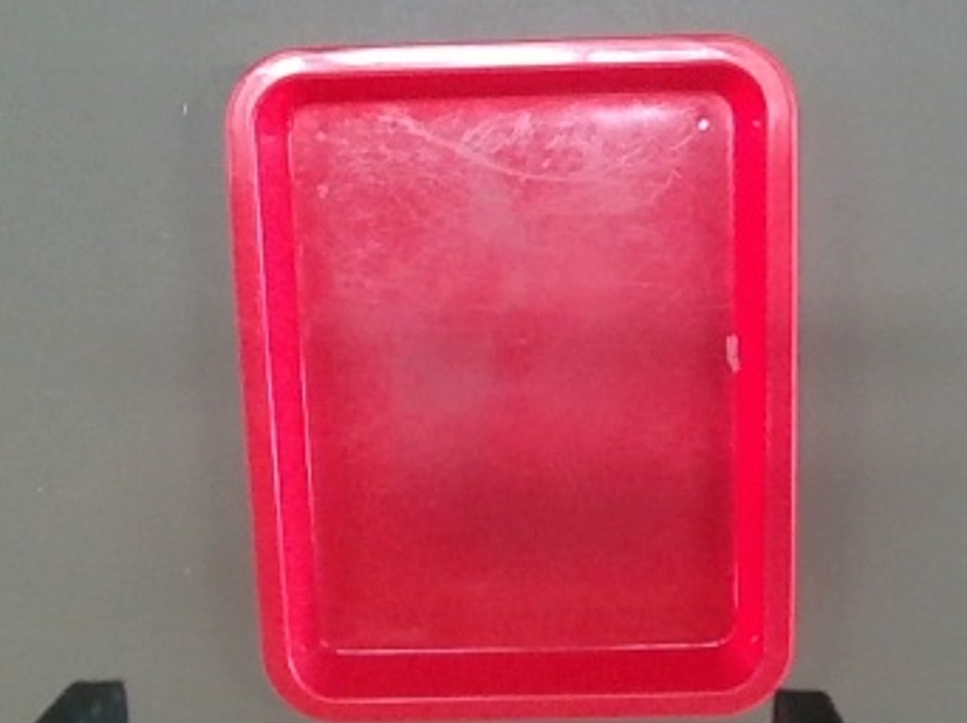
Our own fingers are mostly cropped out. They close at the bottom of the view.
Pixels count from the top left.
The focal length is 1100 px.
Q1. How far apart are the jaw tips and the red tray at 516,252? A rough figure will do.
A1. 39 cm

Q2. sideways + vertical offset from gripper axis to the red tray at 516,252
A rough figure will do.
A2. right 1 cm / up 5 cm

